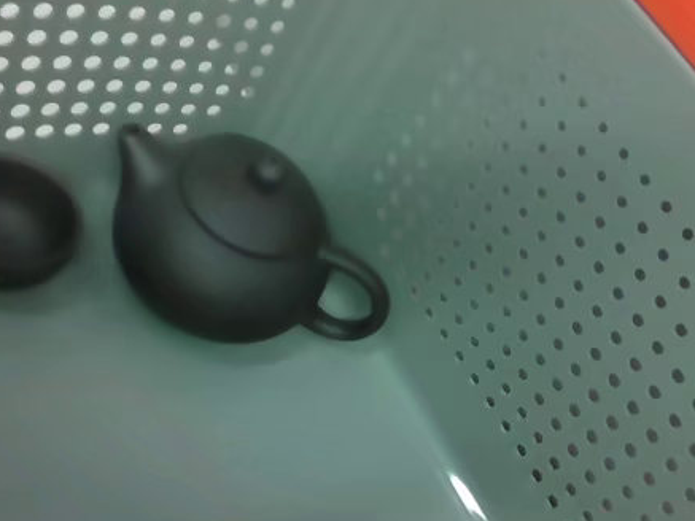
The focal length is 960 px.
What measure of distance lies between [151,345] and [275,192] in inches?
2.69

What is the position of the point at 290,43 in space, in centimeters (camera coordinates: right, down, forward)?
(-2.1, -7.8, 35.0)

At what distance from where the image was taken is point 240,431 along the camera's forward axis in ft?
1.091

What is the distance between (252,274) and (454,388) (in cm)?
9.3

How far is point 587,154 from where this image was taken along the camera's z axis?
0.297 meters

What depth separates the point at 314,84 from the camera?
1.194 feet

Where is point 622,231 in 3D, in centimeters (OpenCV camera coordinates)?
(8.3, -0.9, 29.4)

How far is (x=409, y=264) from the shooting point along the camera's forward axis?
1.205 feet

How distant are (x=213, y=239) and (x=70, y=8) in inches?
3.28

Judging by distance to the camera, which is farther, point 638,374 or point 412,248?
point 412,248

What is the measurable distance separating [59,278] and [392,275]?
125mm

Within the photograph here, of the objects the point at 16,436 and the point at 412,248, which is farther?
the point at 412,248

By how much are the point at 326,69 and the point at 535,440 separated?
154 mm

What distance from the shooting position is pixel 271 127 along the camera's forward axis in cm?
38.1

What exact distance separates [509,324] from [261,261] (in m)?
0.089

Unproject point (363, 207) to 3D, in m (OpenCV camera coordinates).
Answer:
(0.006, -0.021, 0.378)

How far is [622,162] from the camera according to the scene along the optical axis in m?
0.289

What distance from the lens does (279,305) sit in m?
0.330

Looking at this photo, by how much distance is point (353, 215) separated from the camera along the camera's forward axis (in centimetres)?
38.3

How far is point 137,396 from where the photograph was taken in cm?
31.8
